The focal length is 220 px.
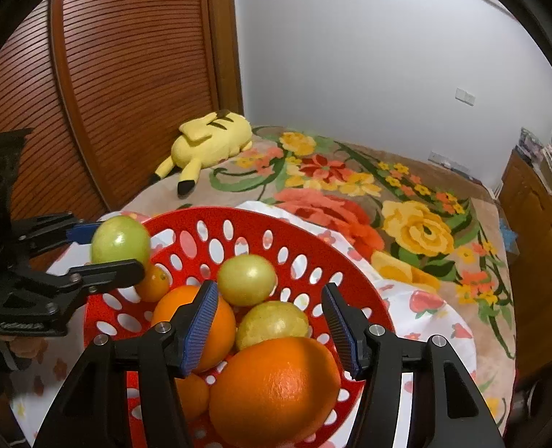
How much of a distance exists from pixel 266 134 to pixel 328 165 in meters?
0.395

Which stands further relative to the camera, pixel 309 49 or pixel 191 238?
pixel 309 49

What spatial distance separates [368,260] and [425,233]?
0.292 meters

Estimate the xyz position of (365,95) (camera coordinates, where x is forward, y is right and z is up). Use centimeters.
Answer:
(144.6, 71.0, 101.6)

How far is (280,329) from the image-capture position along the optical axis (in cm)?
16.4

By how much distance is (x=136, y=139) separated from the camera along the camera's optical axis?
0.694m

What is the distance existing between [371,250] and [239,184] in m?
0.543

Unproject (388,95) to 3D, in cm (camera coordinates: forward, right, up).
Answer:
(135.6, 87.2, 99.3)

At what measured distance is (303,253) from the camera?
0.679ft

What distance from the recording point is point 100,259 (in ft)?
0.384

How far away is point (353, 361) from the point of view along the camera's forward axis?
6.4cm

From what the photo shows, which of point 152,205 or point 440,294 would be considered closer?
point 440,294

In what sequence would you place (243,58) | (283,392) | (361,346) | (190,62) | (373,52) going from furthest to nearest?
(243,58) > (373,52) > (190,62) > (283,392) > (361,346)

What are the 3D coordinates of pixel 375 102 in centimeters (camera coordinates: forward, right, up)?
(145.0, 78.8, 95.9)

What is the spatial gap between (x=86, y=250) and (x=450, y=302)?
85.2 cm

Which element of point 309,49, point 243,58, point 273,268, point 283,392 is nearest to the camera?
point 283,392

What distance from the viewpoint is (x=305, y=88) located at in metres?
1.628

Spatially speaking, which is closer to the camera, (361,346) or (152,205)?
(361,346)

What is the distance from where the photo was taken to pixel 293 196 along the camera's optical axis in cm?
81.4

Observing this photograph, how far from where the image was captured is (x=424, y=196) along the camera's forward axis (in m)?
0.806

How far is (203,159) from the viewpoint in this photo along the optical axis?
82.6 cm

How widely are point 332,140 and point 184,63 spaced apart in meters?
0.846

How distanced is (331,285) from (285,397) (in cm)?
6.5
